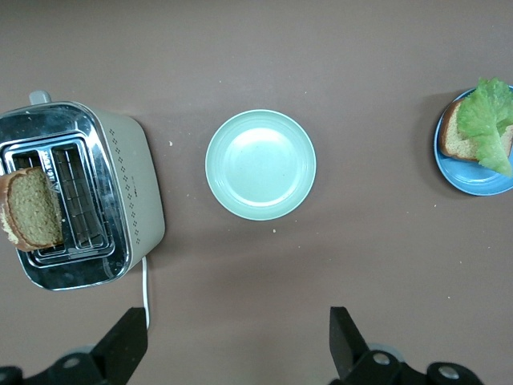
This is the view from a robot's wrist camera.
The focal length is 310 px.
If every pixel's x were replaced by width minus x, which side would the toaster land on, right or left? Right.
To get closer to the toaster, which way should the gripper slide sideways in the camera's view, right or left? Left.
